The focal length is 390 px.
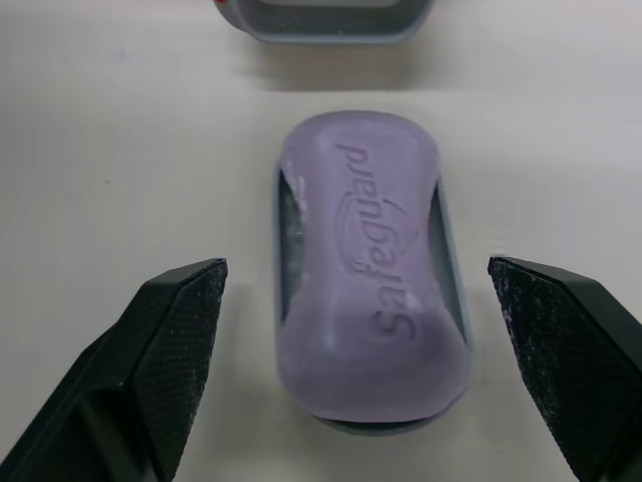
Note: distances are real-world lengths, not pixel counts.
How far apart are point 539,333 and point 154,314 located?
0.244ft

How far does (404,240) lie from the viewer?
0.323 feet

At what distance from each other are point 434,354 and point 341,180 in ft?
0.16

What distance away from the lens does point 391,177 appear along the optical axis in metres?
0.11

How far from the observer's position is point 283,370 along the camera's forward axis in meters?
0.09

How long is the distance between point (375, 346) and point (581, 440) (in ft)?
0.13

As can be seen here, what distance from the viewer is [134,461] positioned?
0.201ft

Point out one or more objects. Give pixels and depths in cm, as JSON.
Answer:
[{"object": "soap bar", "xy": [369, 290], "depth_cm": 9.1}]

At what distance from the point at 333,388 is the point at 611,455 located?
0.166 feet

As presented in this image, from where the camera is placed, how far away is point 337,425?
0.10 m

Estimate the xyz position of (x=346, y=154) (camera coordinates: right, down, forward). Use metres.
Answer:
(0.007, -0.024, 0.109)

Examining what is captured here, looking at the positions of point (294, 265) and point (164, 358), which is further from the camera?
point (294, 265)

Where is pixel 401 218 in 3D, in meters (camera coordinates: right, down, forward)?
(0.020, -0.006, 0.101)

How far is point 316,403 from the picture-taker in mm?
90

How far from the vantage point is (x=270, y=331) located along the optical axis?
11.8 centimetres

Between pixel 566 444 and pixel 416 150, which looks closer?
pixel 566 444

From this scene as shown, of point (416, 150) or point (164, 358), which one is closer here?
point (164, 358)

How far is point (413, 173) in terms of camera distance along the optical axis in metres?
0.11
